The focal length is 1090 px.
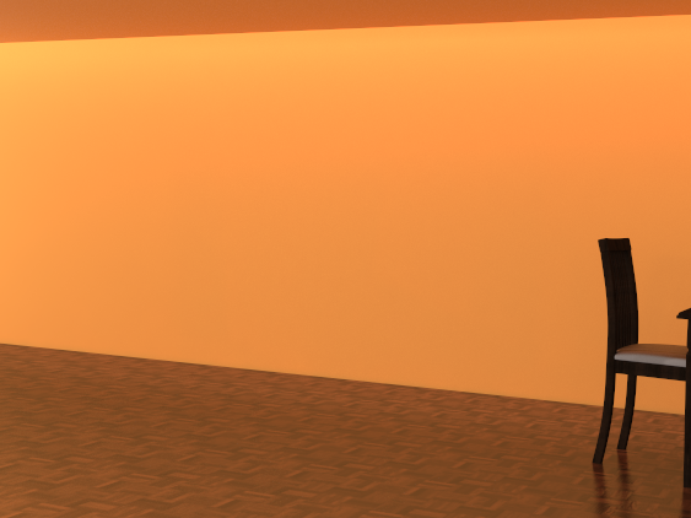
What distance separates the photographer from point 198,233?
19.7 feet

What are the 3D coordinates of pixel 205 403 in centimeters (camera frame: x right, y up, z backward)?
(-61, -64, -481)

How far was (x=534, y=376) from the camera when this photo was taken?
5165 millimetres

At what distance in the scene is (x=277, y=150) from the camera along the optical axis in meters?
5.76

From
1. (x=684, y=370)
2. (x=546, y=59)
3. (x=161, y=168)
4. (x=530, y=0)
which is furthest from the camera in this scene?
(x=161, y=168)

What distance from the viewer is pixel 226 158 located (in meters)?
5.90

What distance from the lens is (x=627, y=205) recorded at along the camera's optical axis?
4.95 m

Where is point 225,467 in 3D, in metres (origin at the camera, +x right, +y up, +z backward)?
(-0.40, -0.69, -3.62)

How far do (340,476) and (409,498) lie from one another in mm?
330

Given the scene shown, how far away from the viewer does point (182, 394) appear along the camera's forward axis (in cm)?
501

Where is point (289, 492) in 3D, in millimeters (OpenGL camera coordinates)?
(-171, -712, -3313)

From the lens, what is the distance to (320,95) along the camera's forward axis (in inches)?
222

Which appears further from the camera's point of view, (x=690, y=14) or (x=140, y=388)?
(x=140, y=388)

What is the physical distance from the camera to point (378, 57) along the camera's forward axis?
5.49 meters

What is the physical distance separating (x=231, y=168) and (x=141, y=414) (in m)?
1.79

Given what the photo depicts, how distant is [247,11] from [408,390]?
1.94 metres

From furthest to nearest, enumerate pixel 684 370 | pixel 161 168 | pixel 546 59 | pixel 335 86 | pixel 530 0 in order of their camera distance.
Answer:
pixel 161 168 → pixel 335 86 → pixel 546 59 → pixel 530 0 → pixel 684 370

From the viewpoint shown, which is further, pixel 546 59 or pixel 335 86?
pixel 335 86

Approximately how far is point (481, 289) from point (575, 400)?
2.28 feet

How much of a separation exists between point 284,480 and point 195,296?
2.67 meters

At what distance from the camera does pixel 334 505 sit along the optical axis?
318cm

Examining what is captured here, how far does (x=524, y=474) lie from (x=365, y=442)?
692 mm

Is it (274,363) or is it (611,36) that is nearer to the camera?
(611,36)
